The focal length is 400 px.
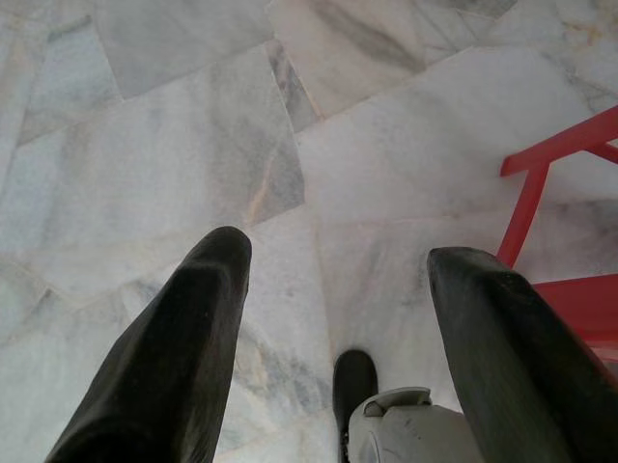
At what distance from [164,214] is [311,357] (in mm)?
354

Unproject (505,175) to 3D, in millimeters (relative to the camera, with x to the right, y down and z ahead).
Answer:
(332, -98, 669)

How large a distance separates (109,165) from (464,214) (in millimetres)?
642

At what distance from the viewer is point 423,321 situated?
63.9 cm

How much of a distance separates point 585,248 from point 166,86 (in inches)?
31.59

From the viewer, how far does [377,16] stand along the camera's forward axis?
2.455 feet

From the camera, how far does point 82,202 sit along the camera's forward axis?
27.84 inches

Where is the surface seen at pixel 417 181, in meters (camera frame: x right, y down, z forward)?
(0.185, -0.088, 0.684)

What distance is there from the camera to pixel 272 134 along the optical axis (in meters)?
0.710

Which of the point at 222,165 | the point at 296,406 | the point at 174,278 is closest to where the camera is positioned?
the point at 174,278

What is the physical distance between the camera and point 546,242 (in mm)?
660

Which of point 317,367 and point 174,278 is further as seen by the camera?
point 317,367

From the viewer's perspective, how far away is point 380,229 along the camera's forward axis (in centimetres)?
66.9

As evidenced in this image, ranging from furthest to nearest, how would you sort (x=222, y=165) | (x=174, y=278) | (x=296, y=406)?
(x=222, y=165)
(x=296, y=406)
(x=174, y=278)

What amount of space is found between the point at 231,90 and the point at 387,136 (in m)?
0.302

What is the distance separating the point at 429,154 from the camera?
2.275 feet

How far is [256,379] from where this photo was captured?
2.075 feet

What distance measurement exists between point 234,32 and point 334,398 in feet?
2.254

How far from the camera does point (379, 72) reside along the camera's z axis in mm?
726

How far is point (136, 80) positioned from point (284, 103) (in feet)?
0.961

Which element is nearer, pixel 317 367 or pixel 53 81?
pixel 317 367

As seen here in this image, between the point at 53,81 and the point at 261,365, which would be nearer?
the point at 261,365

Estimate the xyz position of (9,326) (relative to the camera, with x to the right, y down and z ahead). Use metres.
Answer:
(-0.521, 0.163, 0.671)
